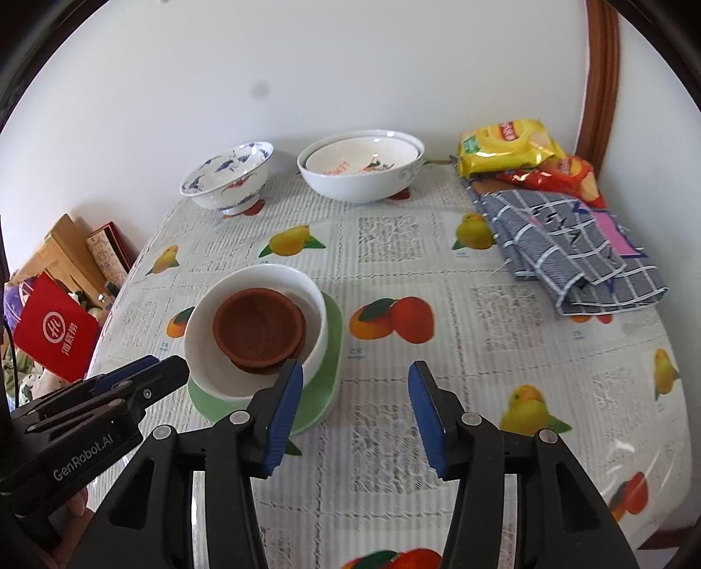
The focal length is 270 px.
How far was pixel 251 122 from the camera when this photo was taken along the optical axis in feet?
1.367

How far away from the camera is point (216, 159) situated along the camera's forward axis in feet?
1.422

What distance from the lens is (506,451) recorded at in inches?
2.49

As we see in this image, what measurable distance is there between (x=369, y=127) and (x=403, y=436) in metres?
0.501

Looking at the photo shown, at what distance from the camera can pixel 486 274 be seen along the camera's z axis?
0.284 meters

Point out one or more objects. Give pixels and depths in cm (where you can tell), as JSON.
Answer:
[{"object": "folded grey checked cloth", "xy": [569, 254]}, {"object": "large white bowl", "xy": [359, 171]}, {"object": "red bag", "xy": [52, 328]}, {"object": "green plate", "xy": [329, 350]}, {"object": "blue-patterned footed bowl", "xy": [228, 174], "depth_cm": 45.6}]

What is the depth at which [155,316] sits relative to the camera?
0.308 m

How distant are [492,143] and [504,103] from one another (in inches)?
6.24

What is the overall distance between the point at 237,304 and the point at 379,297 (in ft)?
0.472

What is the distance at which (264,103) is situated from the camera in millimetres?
390

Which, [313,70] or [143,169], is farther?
[143,169]

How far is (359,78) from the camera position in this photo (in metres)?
0.362

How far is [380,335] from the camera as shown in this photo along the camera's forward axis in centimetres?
25.7

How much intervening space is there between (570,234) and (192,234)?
598 mm

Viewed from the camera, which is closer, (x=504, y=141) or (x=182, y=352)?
(x=182, y=352)

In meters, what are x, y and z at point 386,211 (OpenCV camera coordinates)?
(0.042, -0.120, 0.360)

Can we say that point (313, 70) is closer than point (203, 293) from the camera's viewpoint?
No

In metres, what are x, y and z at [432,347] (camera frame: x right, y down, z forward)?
(0.072, 0.046, 0.243)
